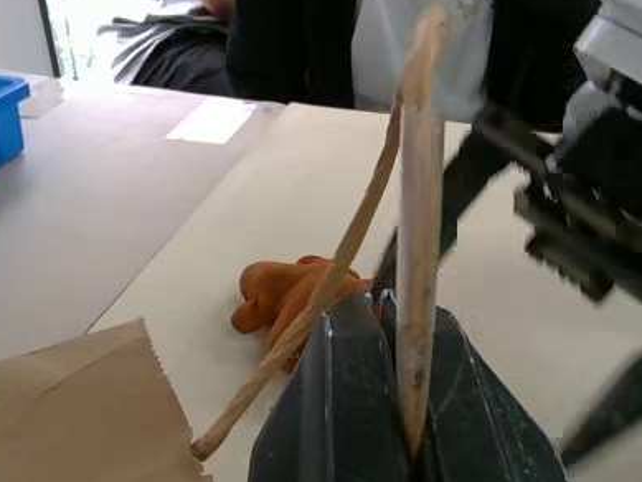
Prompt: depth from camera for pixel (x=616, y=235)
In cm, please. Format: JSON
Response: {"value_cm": 19.4}

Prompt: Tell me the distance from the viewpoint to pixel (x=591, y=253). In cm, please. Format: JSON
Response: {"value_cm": 20.6}

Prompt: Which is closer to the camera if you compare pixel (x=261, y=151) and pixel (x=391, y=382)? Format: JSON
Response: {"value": "pixel (x=391, y=382)"}

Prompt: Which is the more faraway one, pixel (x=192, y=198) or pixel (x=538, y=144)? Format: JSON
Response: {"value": "pixel (x=192, y=198)"}

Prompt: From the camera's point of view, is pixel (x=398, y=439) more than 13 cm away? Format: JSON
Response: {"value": false}

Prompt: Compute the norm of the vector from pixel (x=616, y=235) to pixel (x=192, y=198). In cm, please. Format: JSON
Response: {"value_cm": 39.1}

